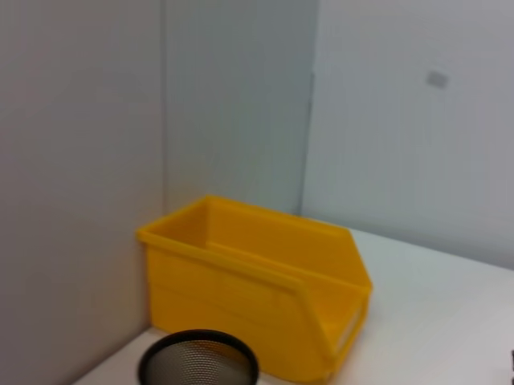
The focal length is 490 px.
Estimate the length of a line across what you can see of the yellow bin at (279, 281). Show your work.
Real size ≈ 23.8 cm
Opposite edges: (148, 262), (364, 316)
Size in pixels = sqrt((364 - 148)^2 + (316 - 262)^2) = 223 px
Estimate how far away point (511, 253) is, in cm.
77.1
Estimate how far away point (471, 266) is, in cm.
73.8
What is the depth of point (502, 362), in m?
0.530
